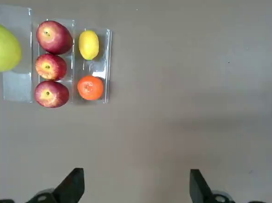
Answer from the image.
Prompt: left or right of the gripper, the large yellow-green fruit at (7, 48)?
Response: left

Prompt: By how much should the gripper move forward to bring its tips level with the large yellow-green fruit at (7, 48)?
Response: 0.250 m

